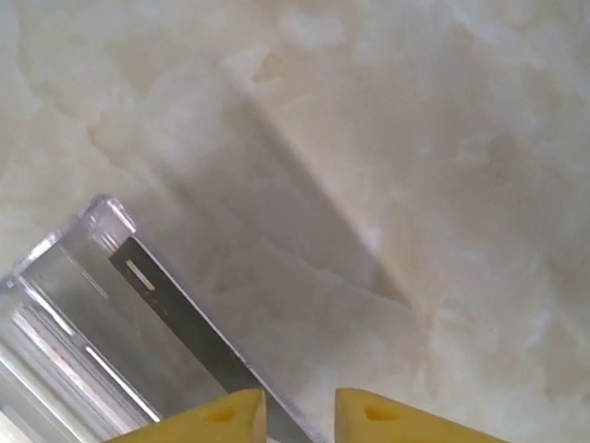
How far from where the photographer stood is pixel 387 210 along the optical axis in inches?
7.94

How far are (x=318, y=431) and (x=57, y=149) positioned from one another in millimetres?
148

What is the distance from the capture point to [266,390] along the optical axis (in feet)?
0.65

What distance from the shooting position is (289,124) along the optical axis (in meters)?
0.19

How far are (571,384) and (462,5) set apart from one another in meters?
0.17

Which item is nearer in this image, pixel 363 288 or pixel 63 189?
pixel 63 189

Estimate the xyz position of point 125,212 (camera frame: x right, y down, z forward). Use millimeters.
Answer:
(-63, -3, 184)

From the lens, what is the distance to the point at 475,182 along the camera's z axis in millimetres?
208

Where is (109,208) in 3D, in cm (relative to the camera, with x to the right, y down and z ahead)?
(-6.9, -0.5, 18.3)

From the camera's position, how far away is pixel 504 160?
0.686ft

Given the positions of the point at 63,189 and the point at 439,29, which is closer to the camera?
the point at 63,189

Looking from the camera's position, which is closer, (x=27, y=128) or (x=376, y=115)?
(x=27, y=128)

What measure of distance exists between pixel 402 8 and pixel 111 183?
0.13m

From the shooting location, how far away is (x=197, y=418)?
0.253ft

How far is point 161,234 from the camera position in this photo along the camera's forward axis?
187mm

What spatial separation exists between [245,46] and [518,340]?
0.17 meters

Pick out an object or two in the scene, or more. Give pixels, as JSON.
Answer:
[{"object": "clear tray", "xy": [23, 347]}]

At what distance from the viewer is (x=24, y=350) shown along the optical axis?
181 millimetres
